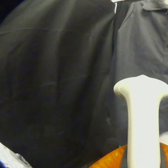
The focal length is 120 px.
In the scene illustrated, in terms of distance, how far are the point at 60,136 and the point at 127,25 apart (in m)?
0.899

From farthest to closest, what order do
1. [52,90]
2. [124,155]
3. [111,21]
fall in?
[111,21] > [52,90] > [124,155]

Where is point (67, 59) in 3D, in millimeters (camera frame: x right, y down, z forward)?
(-132, -189, 813)

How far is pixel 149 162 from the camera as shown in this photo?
6.8 centimetres

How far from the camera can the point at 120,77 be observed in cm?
35.4

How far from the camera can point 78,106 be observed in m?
0.947

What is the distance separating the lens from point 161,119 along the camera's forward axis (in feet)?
0.874

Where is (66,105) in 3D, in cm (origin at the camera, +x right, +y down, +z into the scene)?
(-13.8, 17.1, 85.5)

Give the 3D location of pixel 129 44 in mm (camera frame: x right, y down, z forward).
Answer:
(132, -152, 340)

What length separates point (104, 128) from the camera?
46.60 inches

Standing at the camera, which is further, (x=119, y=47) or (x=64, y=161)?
(x=64, y=161)

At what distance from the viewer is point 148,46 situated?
303mm

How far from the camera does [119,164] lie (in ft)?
0.263

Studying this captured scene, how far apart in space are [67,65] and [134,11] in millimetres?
578

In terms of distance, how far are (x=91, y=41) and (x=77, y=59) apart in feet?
0.780

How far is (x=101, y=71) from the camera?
3.594 feet

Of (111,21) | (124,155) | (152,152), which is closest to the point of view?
(152,152)

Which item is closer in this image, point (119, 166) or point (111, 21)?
point (119, 166)

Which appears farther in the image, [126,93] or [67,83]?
[67,83]

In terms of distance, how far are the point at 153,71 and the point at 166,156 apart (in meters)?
0.287

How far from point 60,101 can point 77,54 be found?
39.4 cm

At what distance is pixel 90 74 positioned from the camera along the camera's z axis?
99.4cm

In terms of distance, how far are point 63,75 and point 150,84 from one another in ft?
2.345
